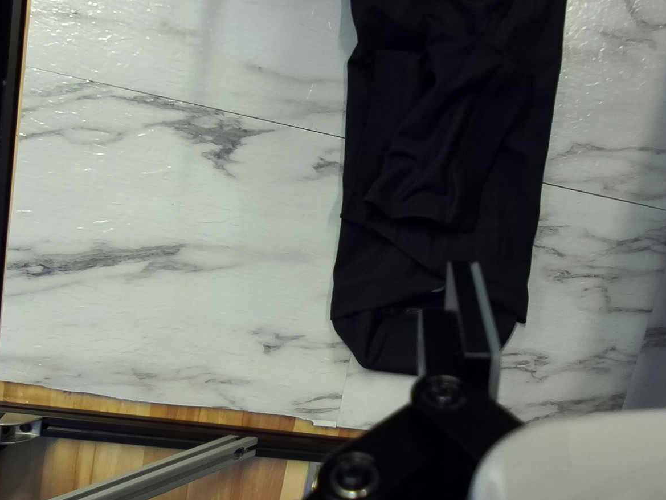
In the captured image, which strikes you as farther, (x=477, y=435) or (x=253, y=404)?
(x=253, y=404)

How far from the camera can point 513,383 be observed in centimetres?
60.4

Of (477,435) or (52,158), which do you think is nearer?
(477,435)

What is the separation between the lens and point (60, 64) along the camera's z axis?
0.509 metres

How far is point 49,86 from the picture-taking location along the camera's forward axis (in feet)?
1.678

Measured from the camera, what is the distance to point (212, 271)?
0.553 metres

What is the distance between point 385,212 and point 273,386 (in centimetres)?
20.1

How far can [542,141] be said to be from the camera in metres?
0.552

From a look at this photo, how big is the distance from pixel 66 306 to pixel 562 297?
0.466 m

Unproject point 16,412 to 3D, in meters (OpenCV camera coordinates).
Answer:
(-0.276, 0.144, 0.552)

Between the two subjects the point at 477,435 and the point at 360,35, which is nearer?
the point at 477,435

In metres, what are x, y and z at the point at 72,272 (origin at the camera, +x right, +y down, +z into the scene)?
(-0.223, 0.020, 0.542)

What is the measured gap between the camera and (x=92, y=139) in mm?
522

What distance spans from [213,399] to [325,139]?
0.866 feet

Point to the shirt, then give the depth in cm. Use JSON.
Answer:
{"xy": [454, 170], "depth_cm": 51.6}

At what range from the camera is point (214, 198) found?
0.540 meters

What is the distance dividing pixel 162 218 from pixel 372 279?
19.1 cm

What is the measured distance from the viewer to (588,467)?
0.226 feet
